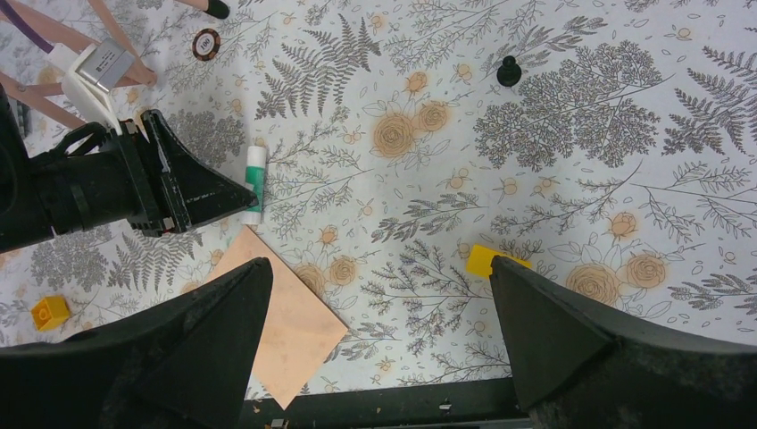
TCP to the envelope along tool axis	0.08m
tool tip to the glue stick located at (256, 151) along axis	0.24m
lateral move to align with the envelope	Left by 0.08m
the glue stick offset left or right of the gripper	Left by 0.13m
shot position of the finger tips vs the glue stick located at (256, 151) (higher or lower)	Lower
